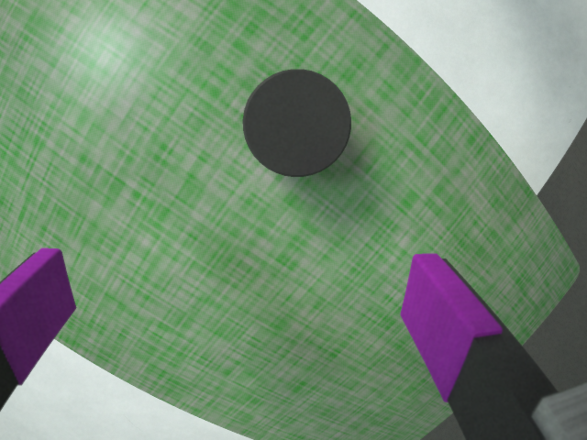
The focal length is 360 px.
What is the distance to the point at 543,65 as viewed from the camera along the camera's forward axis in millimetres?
193

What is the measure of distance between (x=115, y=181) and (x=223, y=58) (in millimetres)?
92

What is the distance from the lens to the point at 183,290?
0.701ft

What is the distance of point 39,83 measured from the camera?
0.159 meters

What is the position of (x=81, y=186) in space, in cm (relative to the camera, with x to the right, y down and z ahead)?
(-12.4, -2.0, 18.3)

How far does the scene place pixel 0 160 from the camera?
16.9 cm

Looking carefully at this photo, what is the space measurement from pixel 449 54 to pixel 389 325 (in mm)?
185

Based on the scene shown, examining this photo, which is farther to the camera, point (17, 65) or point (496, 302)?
point (496, 302)

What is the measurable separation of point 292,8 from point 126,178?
131mm

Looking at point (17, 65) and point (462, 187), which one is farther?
point (462, 187)

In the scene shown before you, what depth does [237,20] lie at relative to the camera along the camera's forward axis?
0.166m

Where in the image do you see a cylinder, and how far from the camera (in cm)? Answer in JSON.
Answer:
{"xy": [296, 123], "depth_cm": 14.5}

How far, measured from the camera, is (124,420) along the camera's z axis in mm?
250

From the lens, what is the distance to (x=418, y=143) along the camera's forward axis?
20.1 centimetres

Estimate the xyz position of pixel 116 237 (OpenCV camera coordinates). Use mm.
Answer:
(-106, 11, 197)

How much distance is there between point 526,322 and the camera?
26.8cm

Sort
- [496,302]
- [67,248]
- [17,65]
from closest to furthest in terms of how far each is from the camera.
1. [17,65]
2. [67,248]
3. [496,302]

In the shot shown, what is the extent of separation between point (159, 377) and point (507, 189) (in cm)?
28.6
